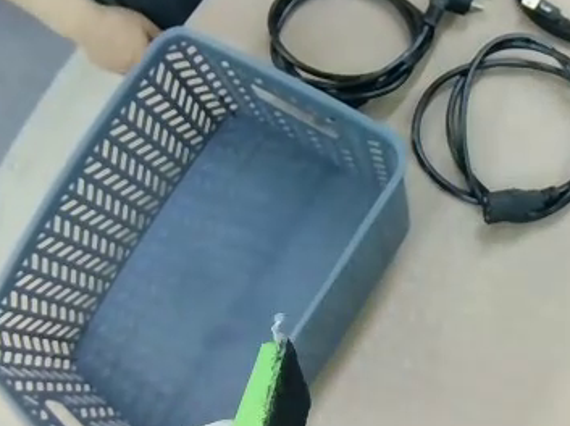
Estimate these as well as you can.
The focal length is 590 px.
The camera sees the point at 330,418 at a depth of four hundred thirty-four millimetres.
The camera sees the point at 120,12 at a depth of six hundred forty-one millimetres.
The camera sees the point at 189,171 at a depth of five hundred thirty-two millimetres.
The camera sees the point at 78,344 at a depth of five hundred twenty millimetres.
The camera sees the point at 343,71 at a depth of five hundred eighteen millimetres.
The camera sees the point at 13,223 at a depth of one thousand eight hundred twenty-seven millimetres.
The 3D distance between the point at 343,71 and the point at 78,344 comes to three hundred fifty-one millimetres.
The point at 330,418 and the point at 120,12 are four hundred ninety-seven millimetres apart.
